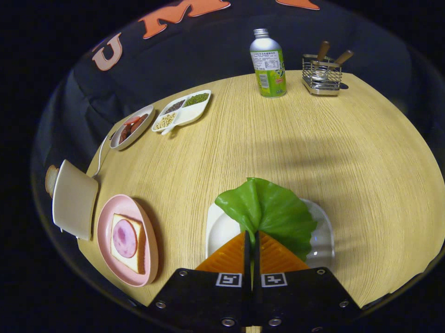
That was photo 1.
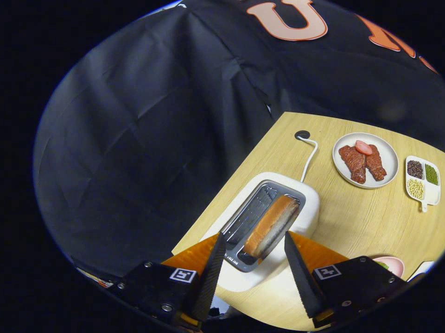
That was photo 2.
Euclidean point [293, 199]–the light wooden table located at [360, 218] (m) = 0.227
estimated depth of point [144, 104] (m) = 0.560
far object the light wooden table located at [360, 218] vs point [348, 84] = point [348, 84]
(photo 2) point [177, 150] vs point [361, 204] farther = point [177, 150]
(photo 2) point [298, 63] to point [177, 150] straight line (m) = 0.738
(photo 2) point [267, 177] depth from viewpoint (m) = 0.239
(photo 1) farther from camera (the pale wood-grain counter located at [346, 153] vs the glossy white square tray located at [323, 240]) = pale wood-grain counter
